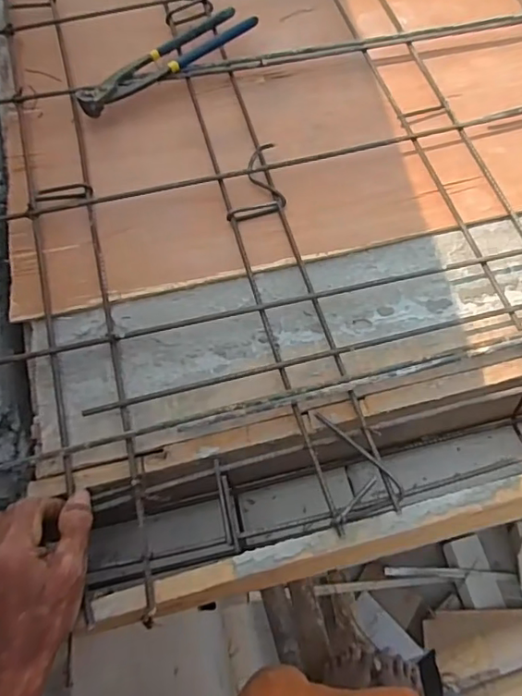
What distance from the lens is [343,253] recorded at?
1.760ft

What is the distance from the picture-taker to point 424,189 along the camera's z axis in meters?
0.549

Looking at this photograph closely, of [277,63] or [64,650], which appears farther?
[277,63]

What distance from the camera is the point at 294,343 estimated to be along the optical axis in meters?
0.509

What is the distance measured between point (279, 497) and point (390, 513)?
0.524 ft

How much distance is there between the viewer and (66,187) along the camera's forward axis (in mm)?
569

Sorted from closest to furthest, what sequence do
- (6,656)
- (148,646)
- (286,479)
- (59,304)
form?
(6,656) < (59,304) < (286,479) < (148,646)

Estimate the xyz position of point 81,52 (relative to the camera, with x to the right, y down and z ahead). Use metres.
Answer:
(-0.214, -0.354, 0.646)

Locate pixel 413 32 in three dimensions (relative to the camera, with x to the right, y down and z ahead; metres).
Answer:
(0.182, -0.376, 0.614)

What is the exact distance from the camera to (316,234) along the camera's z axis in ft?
1.764

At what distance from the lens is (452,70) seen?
0.605 meters

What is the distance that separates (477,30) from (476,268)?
1.090 ft

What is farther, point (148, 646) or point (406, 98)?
point (148, 646)

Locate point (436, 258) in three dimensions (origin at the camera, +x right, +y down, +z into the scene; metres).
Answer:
(0.175, -0.089, 0.529)

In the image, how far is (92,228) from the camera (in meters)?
0.555

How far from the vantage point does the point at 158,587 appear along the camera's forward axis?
44.0cm

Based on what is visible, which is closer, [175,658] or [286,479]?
[286,479]

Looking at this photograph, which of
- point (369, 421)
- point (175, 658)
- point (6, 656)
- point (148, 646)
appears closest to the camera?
point (6, 656)

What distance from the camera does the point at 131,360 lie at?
1.678ft

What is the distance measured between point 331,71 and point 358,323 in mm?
314

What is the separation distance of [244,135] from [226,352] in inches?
9.76

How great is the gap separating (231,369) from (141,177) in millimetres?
230
